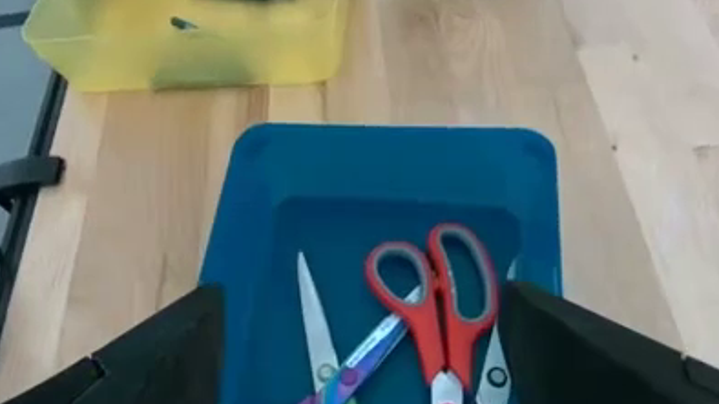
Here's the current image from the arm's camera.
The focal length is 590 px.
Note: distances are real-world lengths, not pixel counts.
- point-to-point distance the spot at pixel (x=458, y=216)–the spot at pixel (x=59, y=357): 270mm
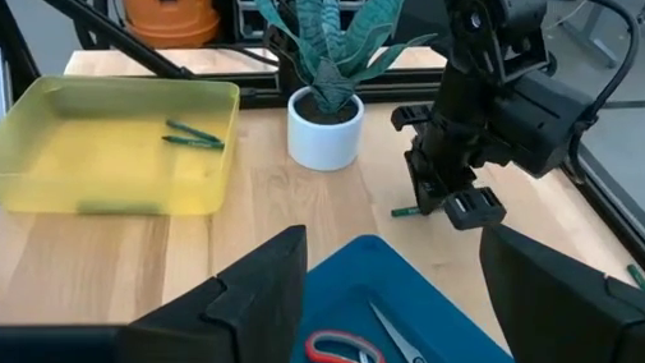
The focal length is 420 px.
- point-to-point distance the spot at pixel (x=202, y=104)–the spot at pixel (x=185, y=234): 199mm
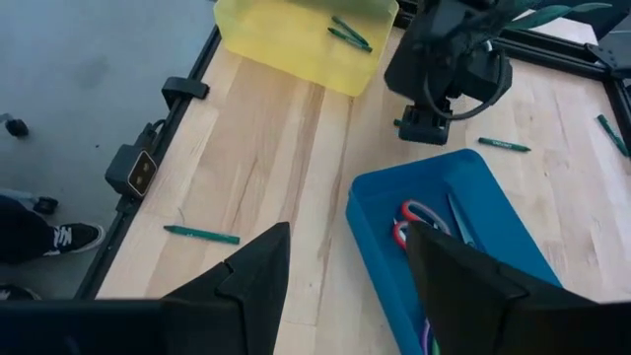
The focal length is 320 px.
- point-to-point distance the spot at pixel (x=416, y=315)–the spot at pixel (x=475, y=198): 167mm
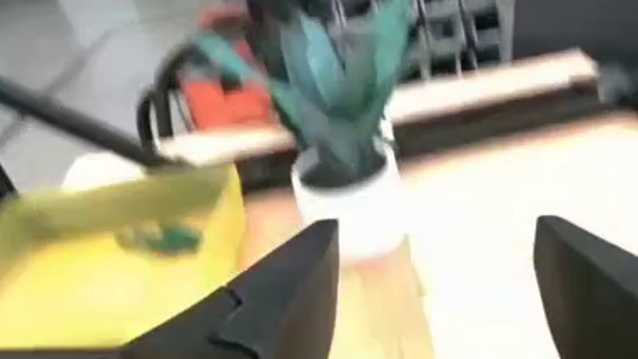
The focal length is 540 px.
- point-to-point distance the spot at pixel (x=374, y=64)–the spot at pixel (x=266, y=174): 233mm
